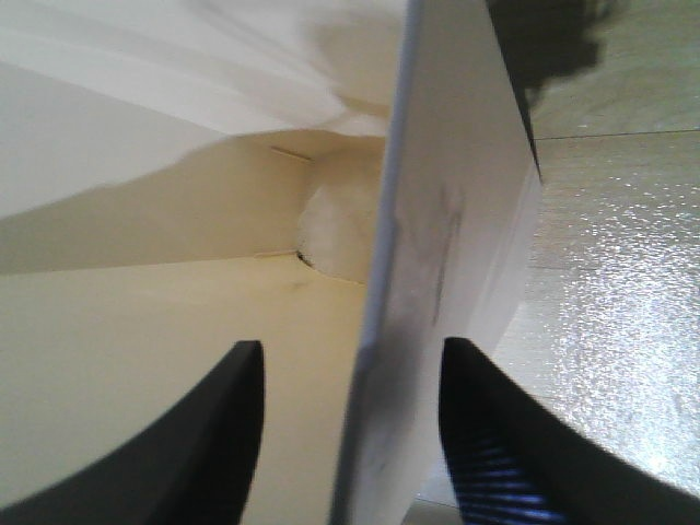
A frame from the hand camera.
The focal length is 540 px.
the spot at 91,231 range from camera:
14.3 inches
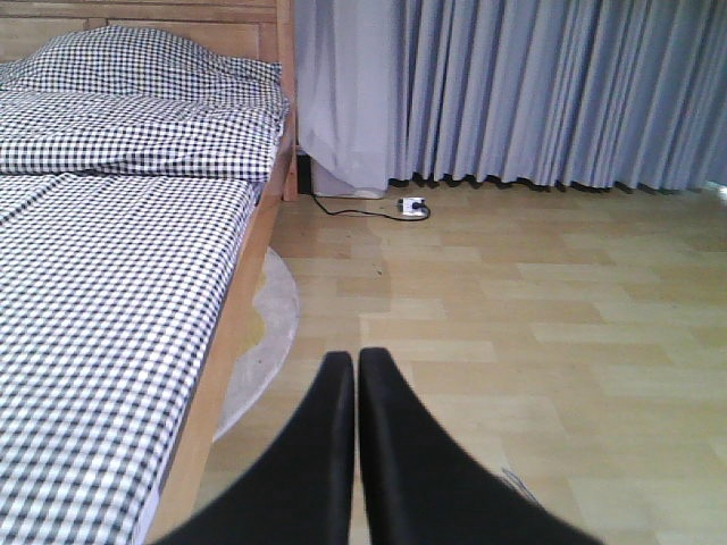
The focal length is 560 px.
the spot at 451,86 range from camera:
97.9 inches
